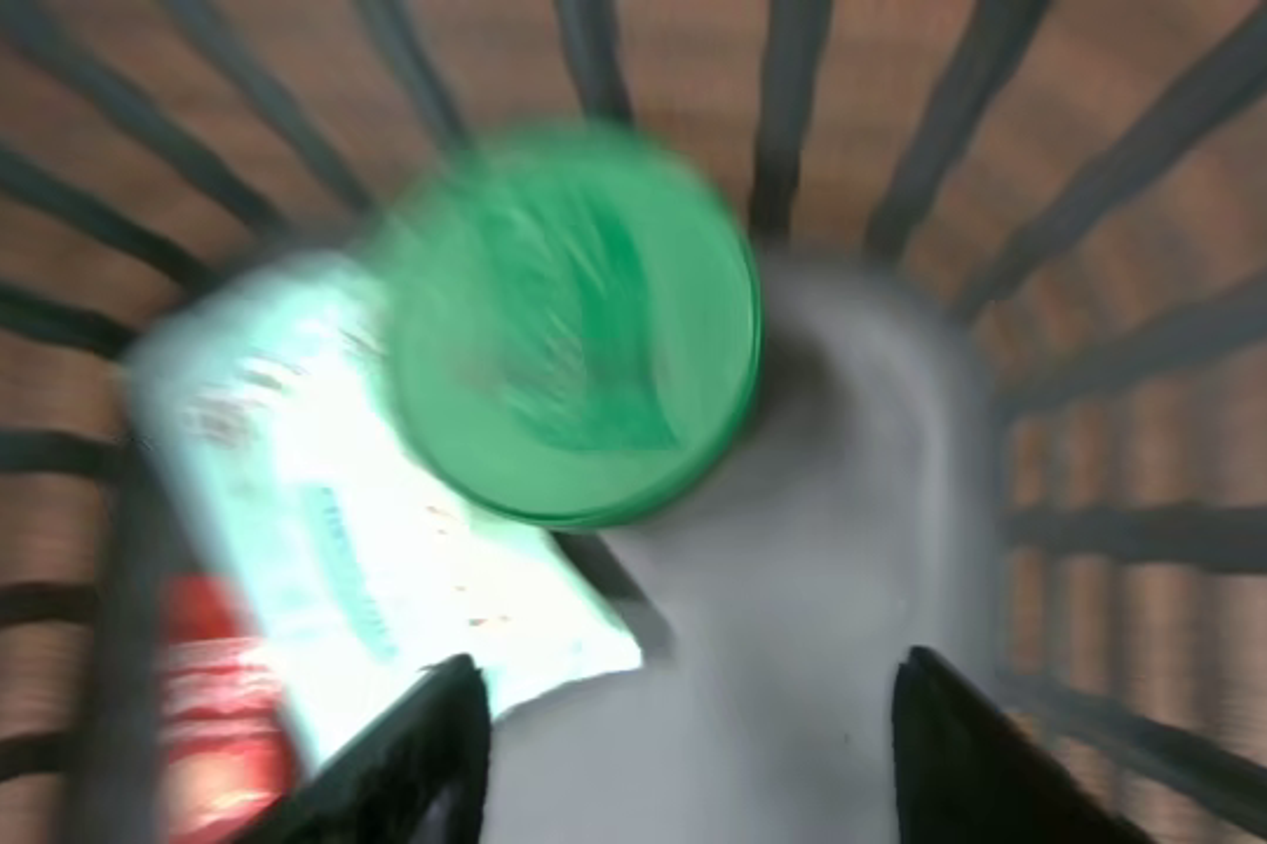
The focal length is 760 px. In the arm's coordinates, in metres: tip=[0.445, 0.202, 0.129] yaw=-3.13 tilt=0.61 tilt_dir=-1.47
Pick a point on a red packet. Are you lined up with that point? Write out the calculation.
Red packet: pixel (228, 751)
Going straight down, the gripper lands at: (719, 611)
Gap right in the image: about -0.125 m
Gap up in the image: about -0.038 m
Image right, in the arm's axes = (cos(yaw), sin(yaw)) = (cos(-3.13), sin(-3.13)) = (-1.000, -0.012)
Image up, in the arm's axes = (-sin(yaw), cos(yaw)) = (0.012, -1.000)
Move = gap right * image right + gap up * image up = -0.125 * (-1.000, -0.012) + (-0.038) * (0.012, -1.000) = (0.125, 0.040) m
Goal = tip + move = (0.445, 0.202) + (0.125, 0.040) = (0.570, 0.242) m
Distance to move = sqrt(0.125^2 + 0.040^2) = 0.131 m
Lined up (within 0.02 m)? 0.131 >= 0.02, so no
